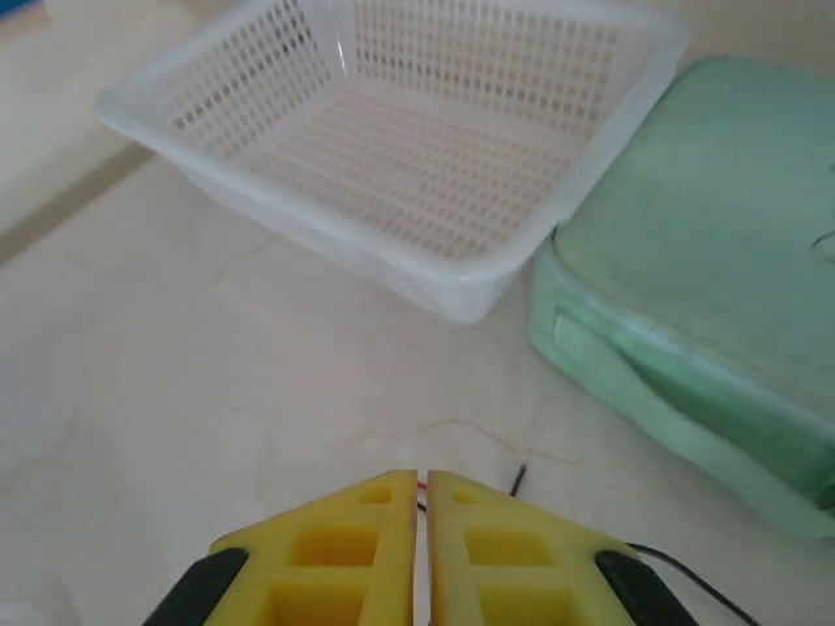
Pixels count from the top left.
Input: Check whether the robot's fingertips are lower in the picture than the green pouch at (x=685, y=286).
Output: Yep.
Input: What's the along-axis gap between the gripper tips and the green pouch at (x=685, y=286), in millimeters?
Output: 143 mm forward.
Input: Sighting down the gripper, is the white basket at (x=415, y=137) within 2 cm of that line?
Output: yep
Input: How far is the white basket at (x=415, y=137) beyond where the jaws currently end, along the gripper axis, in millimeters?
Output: Looks like 404 mm.
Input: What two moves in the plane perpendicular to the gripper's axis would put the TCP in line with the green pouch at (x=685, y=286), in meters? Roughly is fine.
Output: Move 0.12 m right and 0.02 m down.
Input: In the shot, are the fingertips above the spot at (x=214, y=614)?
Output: Yep.
